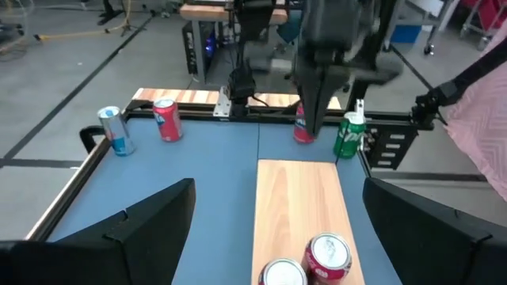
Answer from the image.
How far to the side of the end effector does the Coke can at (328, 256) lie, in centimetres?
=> right 9.0 centimetres
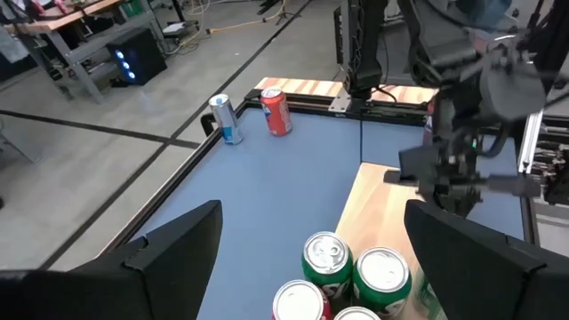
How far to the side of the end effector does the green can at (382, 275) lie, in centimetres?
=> right 9.4 centimetres
